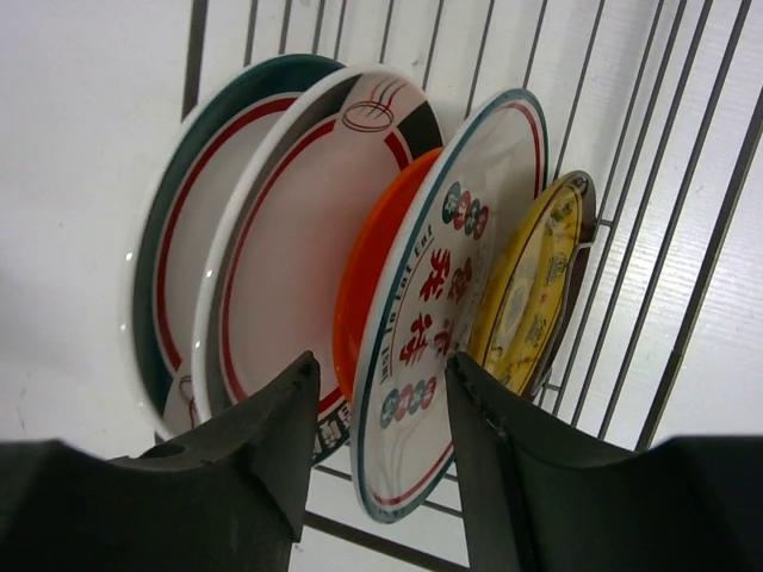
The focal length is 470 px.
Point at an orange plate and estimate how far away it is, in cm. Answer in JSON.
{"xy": [372, 247], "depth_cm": 20.0}
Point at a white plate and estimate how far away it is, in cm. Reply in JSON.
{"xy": [355, 124], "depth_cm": 20.1}
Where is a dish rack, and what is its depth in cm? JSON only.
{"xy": [645, 86], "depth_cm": 27.8}
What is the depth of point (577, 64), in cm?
28.4
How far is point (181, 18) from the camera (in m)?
0.338
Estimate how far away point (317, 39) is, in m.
0.318
